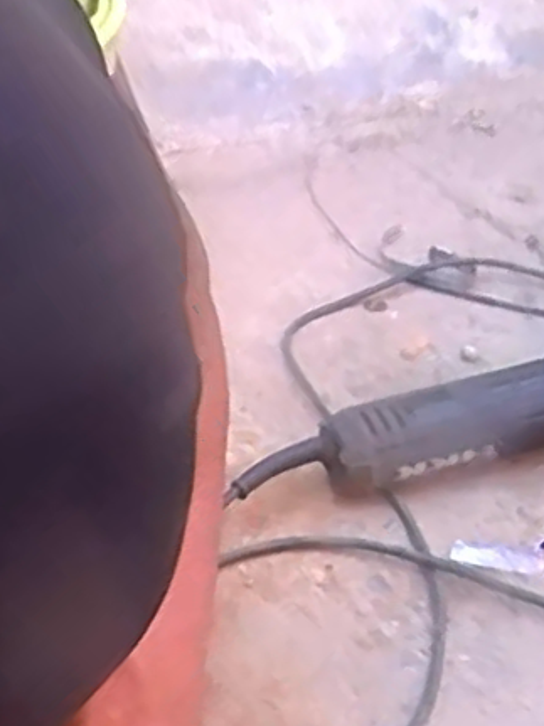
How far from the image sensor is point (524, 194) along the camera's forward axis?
1118 mm

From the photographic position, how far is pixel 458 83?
1423 millimetres

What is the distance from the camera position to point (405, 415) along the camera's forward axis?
0.634 m

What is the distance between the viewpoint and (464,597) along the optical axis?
0.573 m

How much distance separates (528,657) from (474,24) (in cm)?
116.7

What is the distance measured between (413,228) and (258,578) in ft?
1.764

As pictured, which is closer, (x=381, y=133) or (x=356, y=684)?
(x=356, y=684)

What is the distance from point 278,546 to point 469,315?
350 millimetres

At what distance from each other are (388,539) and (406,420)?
78mm

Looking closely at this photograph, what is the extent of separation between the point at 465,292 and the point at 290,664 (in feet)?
1.536

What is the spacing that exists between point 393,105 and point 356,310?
1.895 feet

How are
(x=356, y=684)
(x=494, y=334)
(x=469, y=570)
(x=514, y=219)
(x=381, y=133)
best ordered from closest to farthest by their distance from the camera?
(x=356, y=684)
(x=469, y=570)
(x=494, y=334)
(x=514, y=219)
(x=381, y=133)

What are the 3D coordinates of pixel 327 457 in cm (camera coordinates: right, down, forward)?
(3.6, 6.1, 63.8)

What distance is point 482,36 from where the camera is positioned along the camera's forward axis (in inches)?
58.37

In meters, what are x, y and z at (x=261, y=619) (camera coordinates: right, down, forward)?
(-0.006, 0.148, 0.565)

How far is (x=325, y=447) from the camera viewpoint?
636 mm

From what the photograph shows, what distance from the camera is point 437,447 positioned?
0.636 m

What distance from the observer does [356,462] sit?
61.9 cm

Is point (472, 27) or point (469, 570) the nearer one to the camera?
point (469, 570)

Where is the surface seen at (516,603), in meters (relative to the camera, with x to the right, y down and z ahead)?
(0.144, 0.142, 0.568)

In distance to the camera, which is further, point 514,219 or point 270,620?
point 514,219

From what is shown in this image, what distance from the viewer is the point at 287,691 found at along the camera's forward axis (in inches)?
20.39

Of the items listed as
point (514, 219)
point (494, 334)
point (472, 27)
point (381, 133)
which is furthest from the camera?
point (472, 27)
